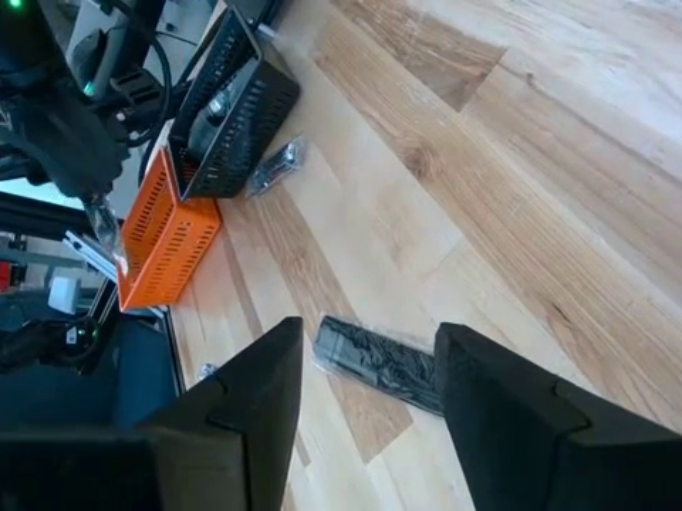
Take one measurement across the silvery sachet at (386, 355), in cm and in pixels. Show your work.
Actual span: about 3.5 cm
Edges: (373, 388), (395, 334)
Span in pixels = sqrt((395 - 373)^2 + (388 - 334)^2) = 58 px
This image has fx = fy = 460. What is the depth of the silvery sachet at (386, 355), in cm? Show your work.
Distance = focal length * actual span / span in pixels = 460 * 3.5 / 58 = 27.8 cm
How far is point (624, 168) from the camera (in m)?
0.19
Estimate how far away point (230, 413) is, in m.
0.06
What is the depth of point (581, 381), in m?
0.19
